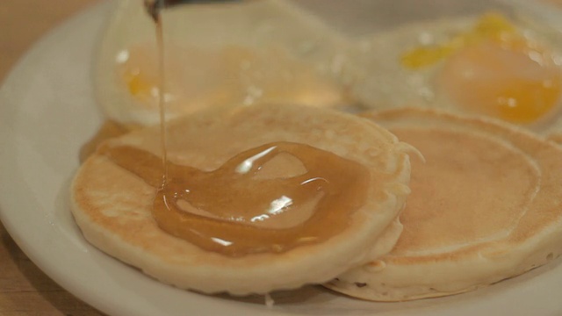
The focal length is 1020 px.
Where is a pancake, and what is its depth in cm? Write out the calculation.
Position in the image: (216, 149)
Edge pixels: (74, 210), (406, 186)
Size in pixels = sqrt((406 - 74)^2 + (210 - 186)^2) = 333 px
Actual size: about 11.3 cm
Depth = focal length * actual size / size in pixels = 1020 * 11.3 / 333 = 34.6 cm
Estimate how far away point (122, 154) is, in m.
0.380
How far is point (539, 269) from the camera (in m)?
0.346
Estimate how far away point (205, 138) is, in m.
0.386
